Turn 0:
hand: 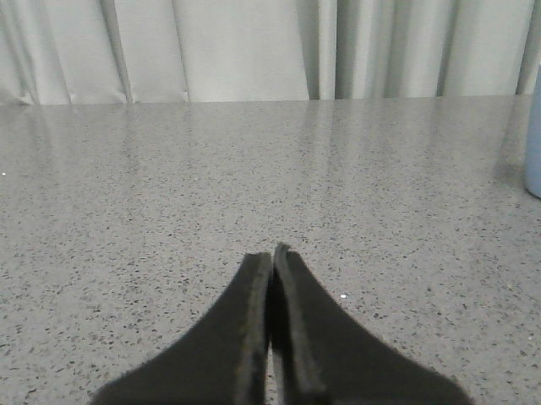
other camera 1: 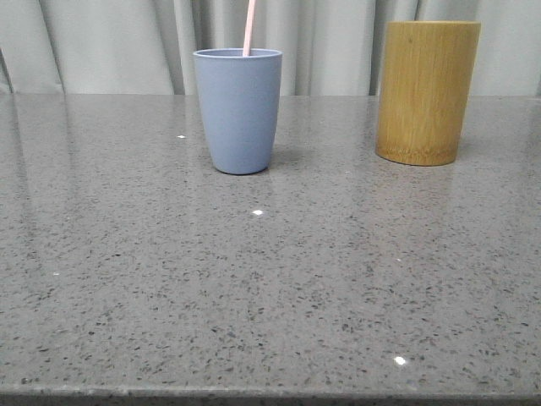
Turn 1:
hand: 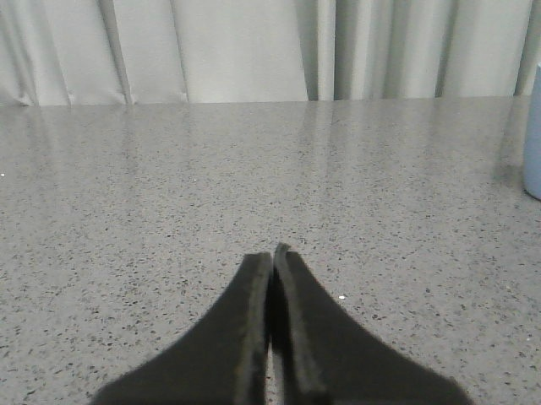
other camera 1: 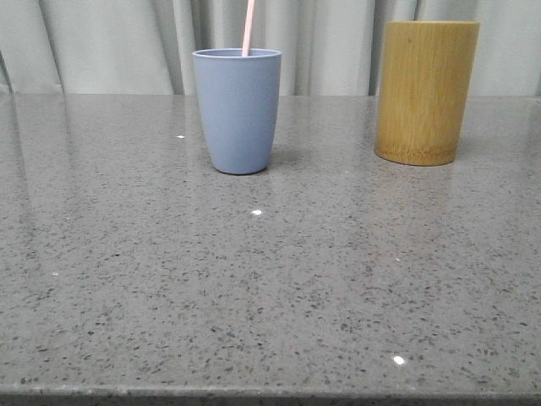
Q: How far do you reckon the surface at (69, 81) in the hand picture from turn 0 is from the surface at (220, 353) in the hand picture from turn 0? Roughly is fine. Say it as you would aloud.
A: sixty-five centimetres
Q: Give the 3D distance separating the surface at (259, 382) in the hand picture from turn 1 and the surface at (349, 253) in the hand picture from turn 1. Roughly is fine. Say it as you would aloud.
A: twenty-one centimetres
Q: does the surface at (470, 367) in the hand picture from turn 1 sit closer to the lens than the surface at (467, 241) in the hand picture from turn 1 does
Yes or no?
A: yes
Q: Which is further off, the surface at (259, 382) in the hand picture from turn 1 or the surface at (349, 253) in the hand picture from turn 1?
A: the surface at (349, 253) in the hand picture from turn 1
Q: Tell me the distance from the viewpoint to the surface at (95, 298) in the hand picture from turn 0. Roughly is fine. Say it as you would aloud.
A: twenty-three centimetres
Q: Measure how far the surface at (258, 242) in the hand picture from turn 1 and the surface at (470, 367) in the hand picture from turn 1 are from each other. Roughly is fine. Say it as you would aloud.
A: fourteen centimetres
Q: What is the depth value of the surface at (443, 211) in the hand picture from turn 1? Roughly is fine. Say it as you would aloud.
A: thirty-three centimetres
